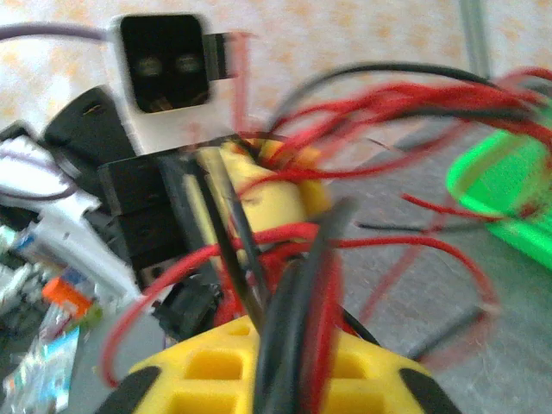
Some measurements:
Which of the point at <71, 382> or the point at <128, 65> is the shorter distance from the camera?
the point at <128, 65>

i need the depth for the point at <390, 192>
[cm] A rough figure will do.
approx. 64 centimeters

Who's farther from the camera here, the point at <157, 103> or the point at <480, 398>?
the point at <480, 398>

i need the depth for the point at <24, 89>
[cm] A rough figure will do.
approx. 61 centimeters

Quick check: how far is the point at <456, 301> from the point at <157, 103>? [cm] A rough figure will do.
approx. 42 centimeters

So how far away from us is the point at <456, 301> in this picture? [cm] A rough figure will do.
approx. 42 centimeters

